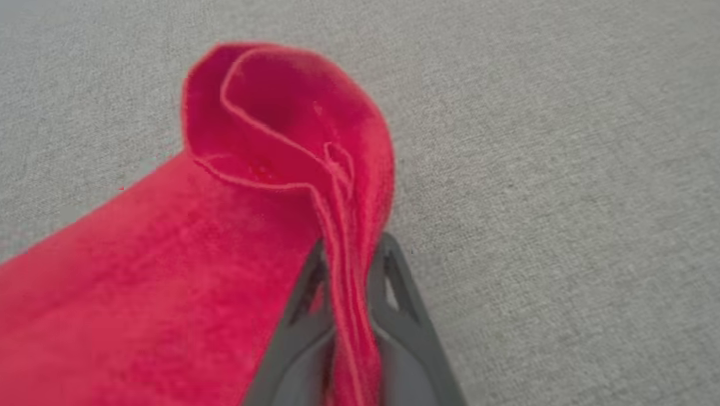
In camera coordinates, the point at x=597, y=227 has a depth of 0.145 metres.
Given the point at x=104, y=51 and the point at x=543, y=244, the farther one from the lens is the point at x=104, y=51.
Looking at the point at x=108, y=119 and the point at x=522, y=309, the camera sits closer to the point at x=522, y=309.
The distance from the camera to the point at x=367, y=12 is 0.226 metres.
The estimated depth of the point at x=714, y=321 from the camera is 0.120 metres.
